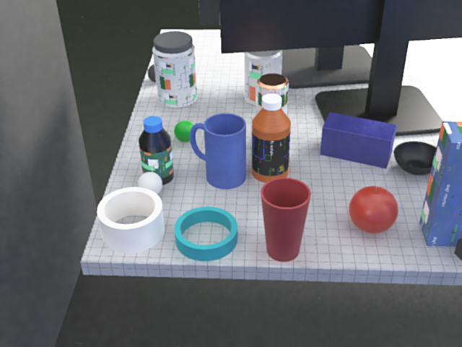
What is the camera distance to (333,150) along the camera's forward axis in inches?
41.86

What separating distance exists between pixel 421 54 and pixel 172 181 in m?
0.702

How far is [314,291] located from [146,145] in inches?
34.16

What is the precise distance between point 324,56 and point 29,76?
2.118ft

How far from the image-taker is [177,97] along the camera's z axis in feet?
3.912

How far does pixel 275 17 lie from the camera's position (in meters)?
1.041

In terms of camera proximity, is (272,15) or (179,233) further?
(272,15)

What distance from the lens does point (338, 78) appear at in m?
1.282

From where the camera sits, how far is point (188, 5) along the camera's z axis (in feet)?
10.868

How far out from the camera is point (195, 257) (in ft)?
2.868

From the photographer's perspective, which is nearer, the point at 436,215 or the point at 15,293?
the point at 436,215

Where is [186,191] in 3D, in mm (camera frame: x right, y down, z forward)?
(-73, 29, 1005)

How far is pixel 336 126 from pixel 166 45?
35.1cm

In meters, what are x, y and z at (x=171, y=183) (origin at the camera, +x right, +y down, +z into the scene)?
(-0.100, 0.016, 1.022)

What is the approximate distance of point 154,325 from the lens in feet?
5.199

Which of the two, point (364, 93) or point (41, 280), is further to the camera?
point (41, 280)

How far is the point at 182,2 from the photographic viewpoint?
10.981 feet
